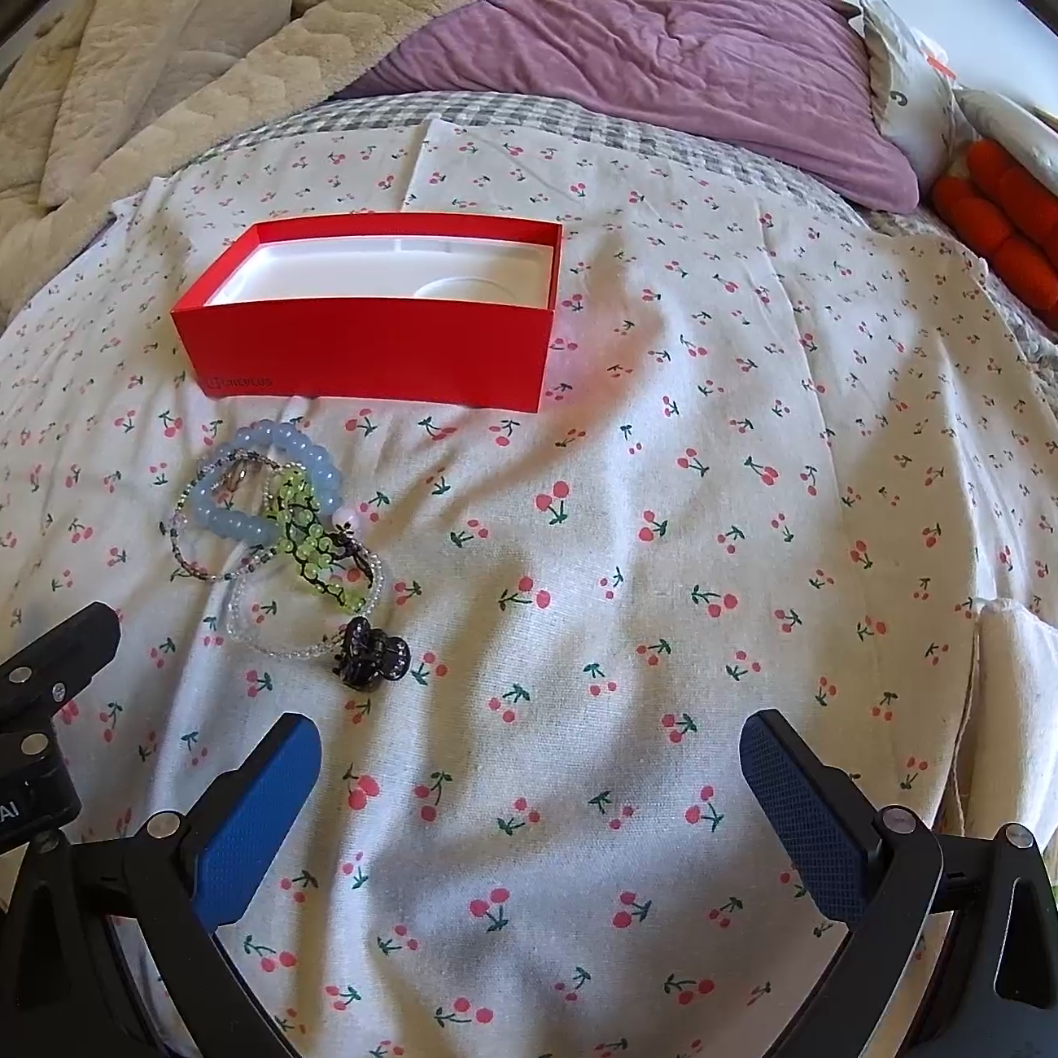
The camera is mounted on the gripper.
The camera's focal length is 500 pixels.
width of the small dark ornament at x=369, y=655 in scene - 2.4 cm
proximity winner the cherry-print cloth vs the small dark ornament at x=369, y=655 - the small dark ornament
measured distance the small dark ornament at x=369, y=655 to the red box at x=270, y=336 - 14.7 cm
